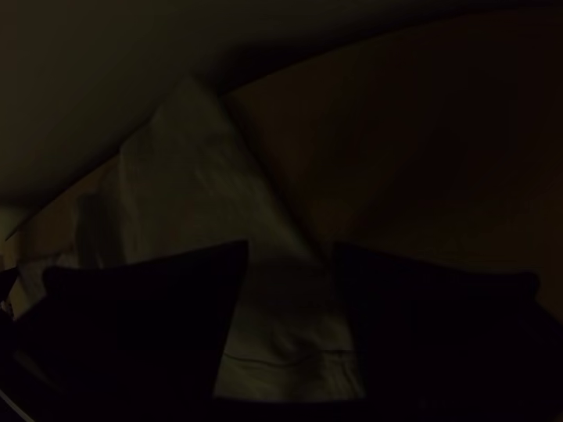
The depth of the point at (154,33) minus the depth of the point at (453,26) comes out to 22mm.
From the point at (94,196) to the point at (141,232) it is 73mm.
Measured from the camera, the point at (341,81) is 118mm away.
The estimated depth of the point at (299,196) from the camera is 126mm.
The z-distance from the camera to the point at (94,196) is 187mm.
